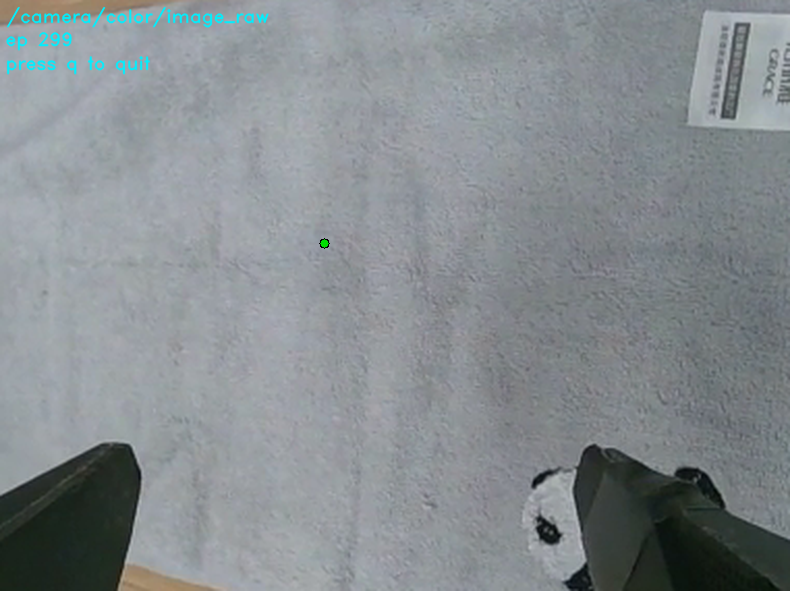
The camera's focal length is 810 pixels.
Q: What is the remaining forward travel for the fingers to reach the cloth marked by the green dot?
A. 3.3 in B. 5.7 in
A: B
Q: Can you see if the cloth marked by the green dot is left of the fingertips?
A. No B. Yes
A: B
